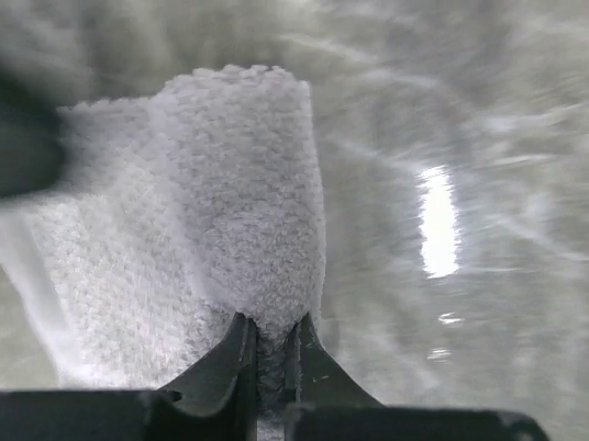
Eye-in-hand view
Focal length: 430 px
**Question:** How far must you still advance to be level with the towel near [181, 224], in cm?
**Answer:** Around 2.7 cm.

**Question:** What's the horizontal offset of the towel from the tool tip in this view, in cm?
**Answer:** Left 3.6 cm.

